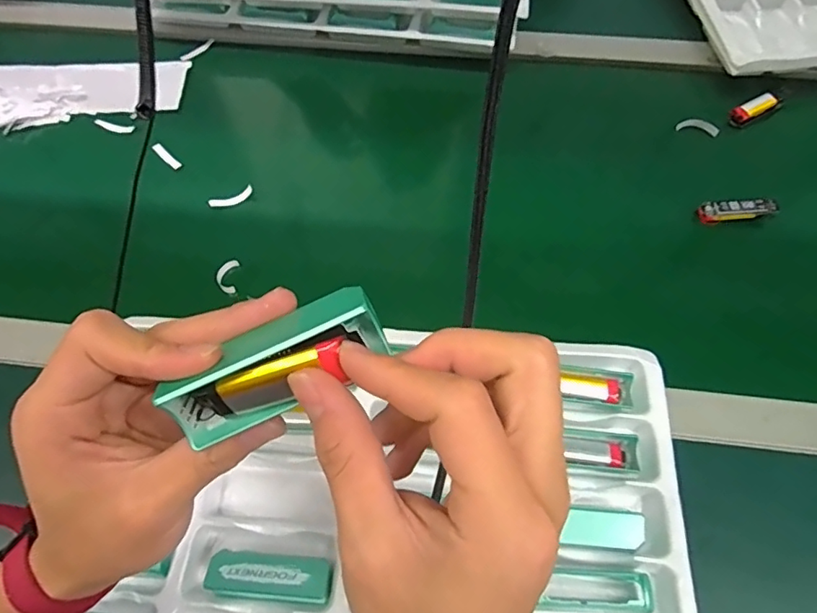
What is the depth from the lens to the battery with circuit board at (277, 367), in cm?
18.6
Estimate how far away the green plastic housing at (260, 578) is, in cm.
36.3
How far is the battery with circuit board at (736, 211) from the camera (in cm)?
51.9
